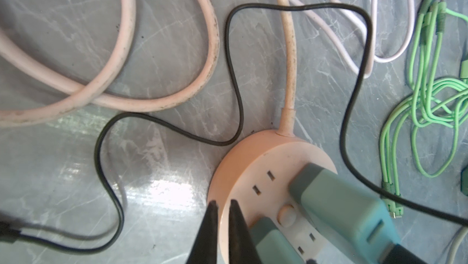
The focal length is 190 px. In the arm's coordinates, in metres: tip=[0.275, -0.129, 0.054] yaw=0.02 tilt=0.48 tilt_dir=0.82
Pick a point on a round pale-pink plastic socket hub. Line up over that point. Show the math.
Round pale-pink plastic socket hub: pixel (237, 172)
Where the gripper would land: (201, 171)
Gap right in the image ≈ 0.017 m
Gap up in the image ≈ 0.008 m
Image right, in the arm's axes = (cos(yaw), sin(yaw)) = (cos(0.02), sin(0.02)) = (1.000, 0.020)
Image up, in the arm's axes = (-sin(yaw), cos(yaw)) = (-0.020, 1.000)
Move = gap right * image right + gap up * image up = 0.017 * (1.000, 0.020) + 0.008 * (-0.020, 1.000) = (0.017, 0.008) m
New position = tip + move = (0.275, -0.129) + (0.017, 0.008) = (0.292, -0.121) m
Distance to move = sqrt(0.017^2 + 0.008^2) = 0.019 m
Lined up to begin with (within 0.02 m)? 0.019 < 0.02, so yes
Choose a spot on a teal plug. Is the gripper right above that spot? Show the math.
Teal plug: pixel (338, 201)
Where the gripper would land: (201, 171)
Gap right in the image ≈ 0.056 m
Gap up in the image ≈ 0.004 m
Image right, in the arm's axes = (cos(yaw), sin(yaw)) = (cos(0.02), sin(0.02)) = (1.000, 0.020)
Image up, in the arm's axes = (-sin(yaw), cos(yaw)) = (-0.020, 1.000)
Move = gap right * image right + gap up * image up = 0.056 * (1.000, 0.020) + 0.004 * (-0.020, 1.000) = (0.056, 0.005) m
New position = tip + move = (0.275, -0.129) + (0.056, 0.005) = (0.331, -0.124) m
Distance to move = sqrt(0.056^2 + 0.005^2) = 0.056 m
Lined up (within 0.02 m)? 0.056 >= 0.02, so no
